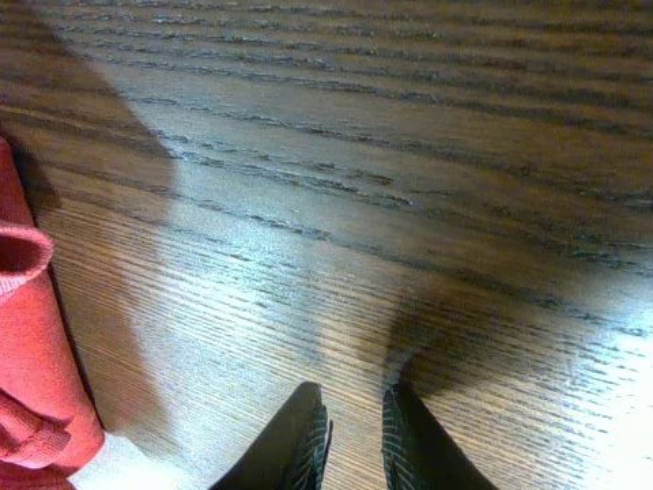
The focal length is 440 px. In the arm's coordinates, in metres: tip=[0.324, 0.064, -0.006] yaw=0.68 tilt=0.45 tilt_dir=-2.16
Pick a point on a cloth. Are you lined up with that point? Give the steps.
Cloth: pixel (27, 419)
Going straight down, the gripper lands at: (363, 383)
Error right in the picture ≈ -0.121 m
Error up in the picture ≈ -0.057 m
Picture right, in the arm's axes = (cos(yaw), sin(yaw)) = (cos(0.68), sin(0.68)) = (0.778, 0.629)
Picture up, in the arm's axes = (-sin(yaw), cos(yaw)) = (-0.629, 0.778)
Move = error right * picture right + error up * picture up = -0.121 * (0.778, 0.629) + (-0.057) * (-0.629, 0.778) = (-0.058, -0.120) m
New position = tip + move = (0.324, 0.064) + (-0.058, -0.120) = (0.266, -0.056) m
Length of the move = sqrt((-0.058)^2 + (-0.120)^2) = 0.133 m
Lined up (within 0.02 m)? 0.133 >= 0.02, so no
